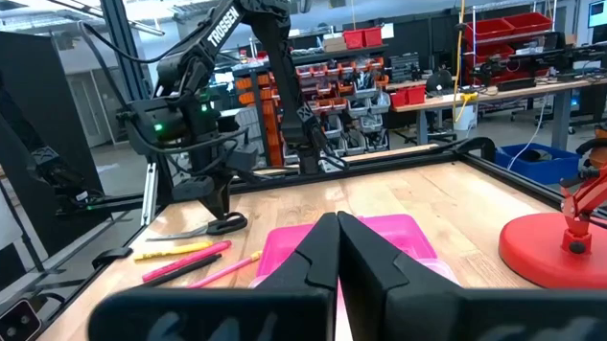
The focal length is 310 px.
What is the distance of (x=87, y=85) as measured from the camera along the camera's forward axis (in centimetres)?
437.2

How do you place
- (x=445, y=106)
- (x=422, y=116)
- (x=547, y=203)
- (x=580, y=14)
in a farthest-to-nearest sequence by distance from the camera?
(x=580, y=14), (x=422, y=116), (x=445, y=106), (x=547, y=203)

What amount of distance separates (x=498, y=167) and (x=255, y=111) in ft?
6.848

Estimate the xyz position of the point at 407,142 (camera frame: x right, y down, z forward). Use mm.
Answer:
(1104, -301, 3309)

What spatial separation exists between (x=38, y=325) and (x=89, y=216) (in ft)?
1.454

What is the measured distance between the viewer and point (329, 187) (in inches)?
27.51

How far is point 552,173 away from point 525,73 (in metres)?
1.397

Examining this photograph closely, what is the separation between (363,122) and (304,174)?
1.517 metres

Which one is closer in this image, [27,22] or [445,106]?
[445,106]

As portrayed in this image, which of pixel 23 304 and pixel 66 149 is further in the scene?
pixel 66 149

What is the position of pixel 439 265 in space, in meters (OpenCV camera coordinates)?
(0.147, 0.103, 0.334)

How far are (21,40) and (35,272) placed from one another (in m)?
1.649

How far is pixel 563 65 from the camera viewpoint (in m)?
2.884

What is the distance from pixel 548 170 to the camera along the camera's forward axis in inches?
83.70

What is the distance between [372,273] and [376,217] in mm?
408

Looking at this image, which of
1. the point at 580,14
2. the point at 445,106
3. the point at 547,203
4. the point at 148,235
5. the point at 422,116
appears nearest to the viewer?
the point at 547,203

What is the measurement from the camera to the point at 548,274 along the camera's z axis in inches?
12.37

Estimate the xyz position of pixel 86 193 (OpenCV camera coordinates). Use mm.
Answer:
(-529, 57, 760)

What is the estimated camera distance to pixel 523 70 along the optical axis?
3101 mm

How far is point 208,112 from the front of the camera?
485 mm

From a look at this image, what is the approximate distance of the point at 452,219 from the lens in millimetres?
482

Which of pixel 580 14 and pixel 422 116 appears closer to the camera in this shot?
pixel 422 116

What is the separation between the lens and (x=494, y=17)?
386.3 centimetres
